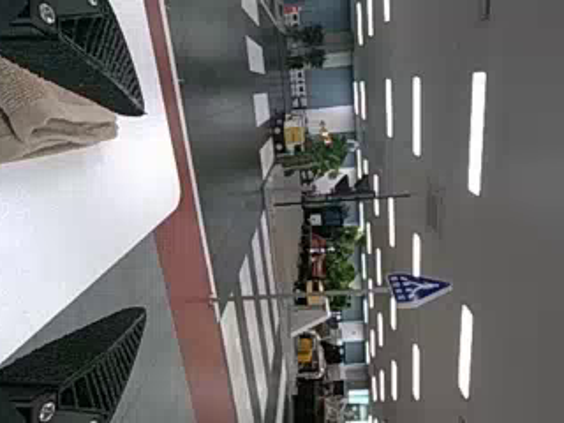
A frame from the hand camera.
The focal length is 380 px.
[request] The point at x=554, y=32 vs the towel near x=41, y=120, which is nearer the lens?
[reply] the towel near x=41, y=120
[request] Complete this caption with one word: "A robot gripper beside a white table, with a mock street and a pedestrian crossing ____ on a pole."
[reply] Sign
[request] Next, the distance between the point at x=339, y=247 and the towel near x=41, y=120. [feet]
[reply] 45.4 feet
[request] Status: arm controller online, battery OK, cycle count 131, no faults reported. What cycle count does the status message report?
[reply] 131 cycles
[request] Answer this for the image: the point at x=510, y=115 closer to the camera than the point at x=409, y=23?
[reply] yes
[request] The point at x=222, y=284 to the point at x=554, y=32, how far in feet?
[reply] 11.0 feet
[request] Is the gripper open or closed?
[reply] The gripper is open.
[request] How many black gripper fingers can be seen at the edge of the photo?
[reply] Two black gripper fingers can be seen.
